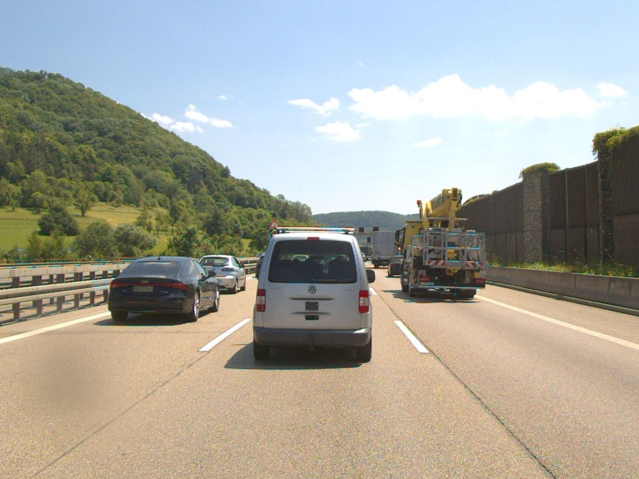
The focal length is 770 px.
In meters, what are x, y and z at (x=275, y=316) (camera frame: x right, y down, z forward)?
(-0.59, 0.98, 10.33)

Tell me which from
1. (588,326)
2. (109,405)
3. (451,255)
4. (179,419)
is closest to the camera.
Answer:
(179,419)

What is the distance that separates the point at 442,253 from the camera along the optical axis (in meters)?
28.3

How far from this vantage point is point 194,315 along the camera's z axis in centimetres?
1712

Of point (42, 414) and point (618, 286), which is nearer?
point (42, 414)

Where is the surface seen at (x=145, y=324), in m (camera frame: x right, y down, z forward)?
(-3.78, 1.76, 16.82)

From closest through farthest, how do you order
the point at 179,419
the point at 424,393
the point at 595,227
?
the point at 179,419 < the point at 424,393 < the point at 595,227

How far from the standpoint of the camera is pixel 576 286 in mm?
27319

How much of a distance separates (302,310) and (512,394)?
3119 mm

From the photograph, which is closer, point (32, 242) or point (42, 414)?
point (42, 414)

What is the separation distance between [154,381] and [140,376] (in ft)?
1.63

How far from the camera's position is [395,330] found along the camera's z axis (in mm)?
15532

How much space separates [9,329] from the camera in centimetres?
1591

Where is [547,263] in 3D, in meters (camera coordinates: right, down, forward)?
(11.32, 1.16, 37.60)

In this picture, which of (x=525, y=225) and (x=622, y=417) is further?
(x=525, y=225)

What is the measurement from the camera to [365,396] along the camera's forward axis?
832cm

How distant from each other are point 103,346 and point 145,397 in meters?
4.82

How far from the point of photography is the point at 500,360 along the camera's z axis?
1107 centimetres

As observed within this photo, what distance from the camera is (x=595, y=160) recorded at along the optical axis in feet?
117

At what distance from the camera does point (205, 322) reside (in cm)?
1734

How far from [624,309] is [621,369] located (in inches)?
482

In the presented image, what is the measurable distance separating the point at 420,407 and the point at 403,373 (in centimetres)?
234

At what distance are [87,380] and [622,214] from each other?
77.8 ft
